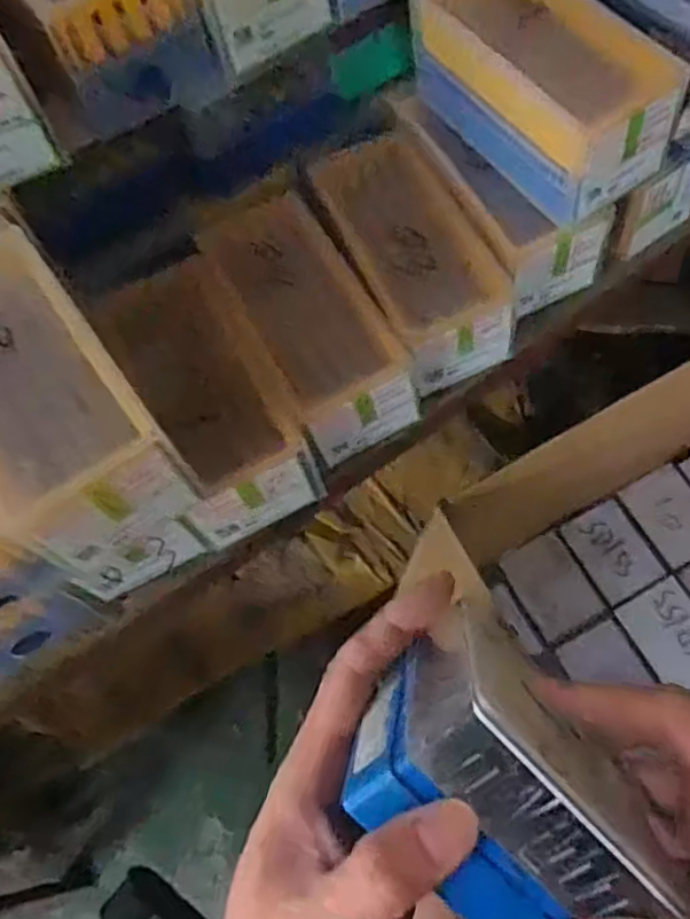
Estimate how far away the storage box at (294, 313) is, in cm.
36.0
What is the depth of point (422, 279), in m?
0.347
